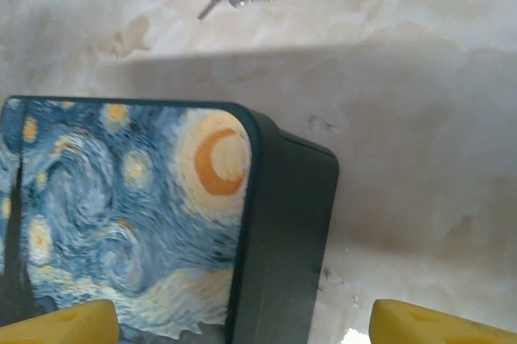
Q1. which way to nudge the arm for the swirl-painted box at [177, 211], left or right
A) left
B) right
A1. A

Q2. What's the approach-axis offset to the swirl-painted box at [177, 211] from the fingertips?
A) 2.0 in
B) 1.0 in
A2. B

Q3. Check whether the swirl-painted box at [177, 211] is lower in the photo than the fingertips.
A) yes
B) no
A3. B

